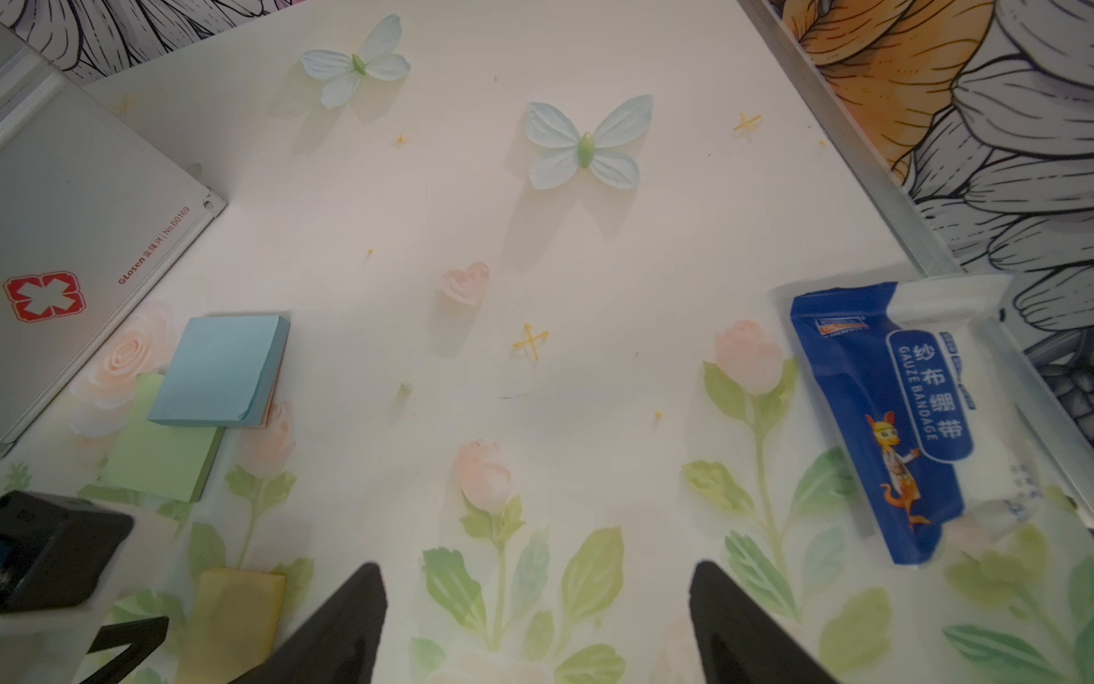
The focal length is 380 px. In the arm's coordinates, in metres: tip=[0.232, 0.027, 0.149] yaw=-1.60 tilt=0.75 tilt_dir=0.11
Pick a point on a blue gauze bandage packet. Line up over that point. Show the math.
Blue gauze bandage packet: at (925, 411)
Going straight down, the gripper lands at: (569, 515)
Gap right in the image ≈ 0.193 m
Gap up in the image ≈ 0.056 m
Image right, in the arm's axes = (cos(yaw), sin(yaw)) = (cos(-1.60), sin(-1.60)) = (-0.029, -1.000)
Image up, in the arm's axes = (-sin(yaw), cos(yaw)) = (1.000, -0.029)
Move = gap right * image right + gap up * image up = 0.193 * (-0.029, -1.000) + 0.056 * (1.000, -0.029) = (0.050, -0.195) m
New position = tip + move = (0.232, 0.027) + (0.050, -0.195) = (0.282, -0.168) m
Length of the move = sqrt(0.050^2 + (-0.195)^2) = 0.201 m
Lined up before moving (within 0.02 m)? 0.201 >= 0.02, so no
